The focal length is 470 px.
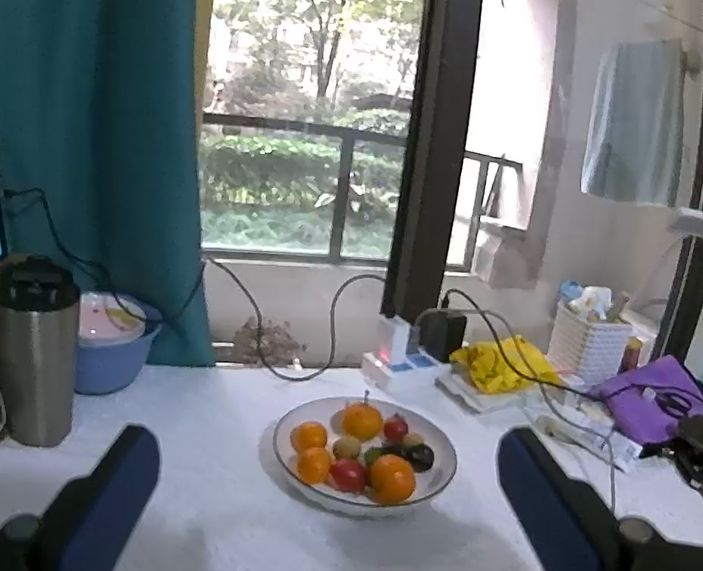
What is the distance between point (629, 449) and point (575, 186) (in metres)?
0.601

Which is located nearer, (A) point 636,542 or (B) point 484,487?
(A) point 636,542

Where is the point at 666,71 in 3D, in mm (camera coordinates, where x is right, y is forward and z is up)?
(754, 827, 513)

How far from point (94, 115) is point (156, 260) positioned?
7.68 inches

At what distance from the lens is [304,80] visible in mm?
655

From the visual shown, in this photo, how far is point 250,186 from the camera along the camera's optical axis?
698 mm

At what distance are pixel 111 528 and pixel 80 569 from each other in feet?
0.051

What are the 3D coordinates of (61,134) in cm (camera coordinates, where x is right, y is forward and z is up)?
(-35.0, 46.6, 19.0)

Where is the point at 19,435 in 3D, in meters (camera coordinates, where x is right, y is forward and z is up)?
(-0.309, 0.335, -0.138)

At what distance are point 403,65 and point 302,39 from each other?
16.8 cm

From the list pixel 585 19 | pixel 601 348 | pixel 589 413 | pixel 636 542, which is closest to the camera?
pixel 636 542

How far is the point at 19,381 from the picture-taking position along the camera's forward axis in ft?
1.046

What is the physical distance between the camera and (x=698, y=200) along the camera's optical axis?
919 mm

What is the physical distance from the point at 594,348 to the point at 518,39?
1.770 ft

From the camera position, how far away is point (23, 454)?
0.327 metres

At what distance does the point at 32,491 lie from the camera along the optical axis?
0.291 meters

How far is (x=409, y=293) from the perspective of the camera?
0.702 metres

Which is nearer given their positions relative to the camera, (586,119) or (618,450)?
(618,450)

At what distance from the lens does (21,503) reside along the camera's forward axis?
0.274 metres

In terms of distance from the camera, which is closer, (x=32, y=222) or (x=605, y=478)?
(x=605, y=478)

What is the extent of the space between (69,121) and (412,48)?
51.9 cm

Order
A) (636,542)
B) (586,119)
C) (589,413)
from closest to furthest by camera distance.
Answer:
(636,542), (589,413), (586,119)

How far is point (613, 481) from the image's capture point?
42.7 cm
